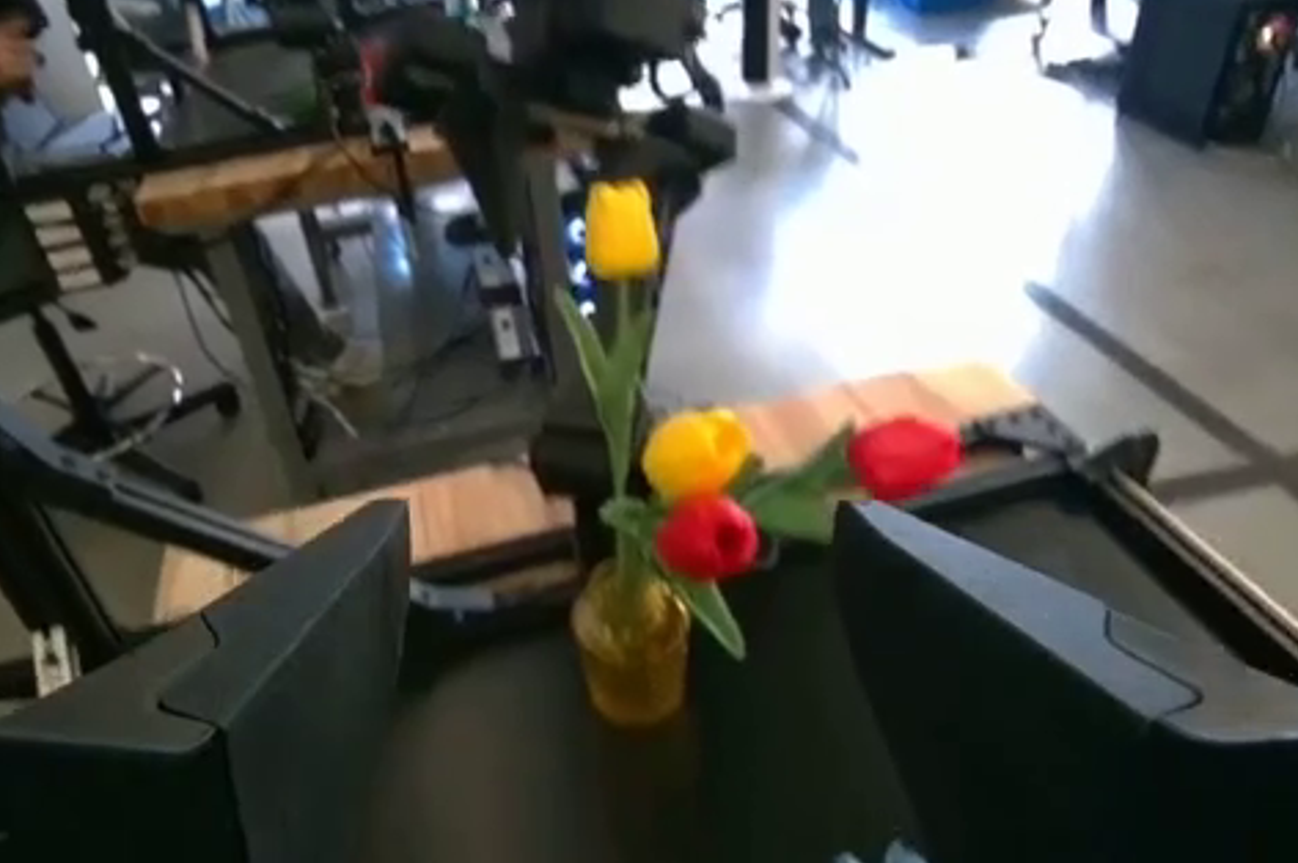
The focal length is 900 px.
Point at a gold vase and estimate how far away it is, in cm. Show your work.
Pixel: (631, 649)
Edge pixels: (614, 556), (656, 724)
Size in pixels = √((656 − 614)² + (724 − 556)²) = 173 px
Real size ≈ 11.3 cm
Distance = focal length × real size / size in pixels = 900 × 11.3 / 173 = 58.8 cm
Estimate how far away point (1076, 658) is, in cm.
6.7
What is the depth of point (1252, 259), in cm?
239.5
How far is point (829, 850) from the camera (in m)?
0.498
